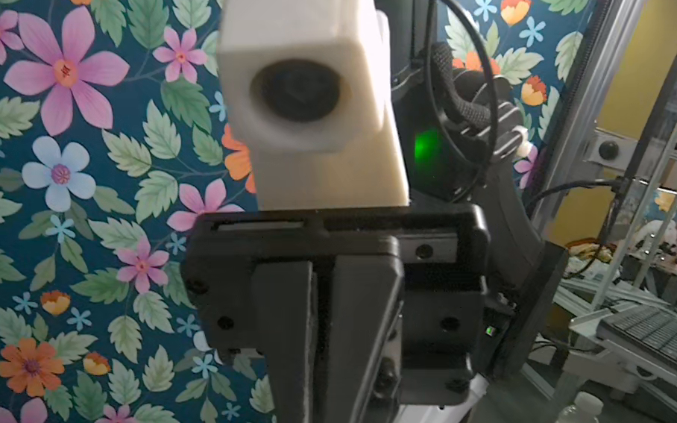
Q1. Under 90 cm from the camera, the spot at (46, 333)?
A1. yes

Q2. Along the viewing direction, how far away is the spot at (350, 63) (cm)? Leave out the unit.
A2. 11.6

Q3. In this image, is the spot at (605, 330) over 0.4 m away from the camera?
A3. yes

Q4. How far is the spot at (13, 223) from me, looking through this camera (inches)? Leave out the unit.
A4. 25.0

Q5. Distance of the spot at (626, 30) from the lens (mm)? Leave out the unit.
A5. 718

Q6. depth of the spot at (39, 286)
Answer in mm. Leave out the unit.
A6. 654

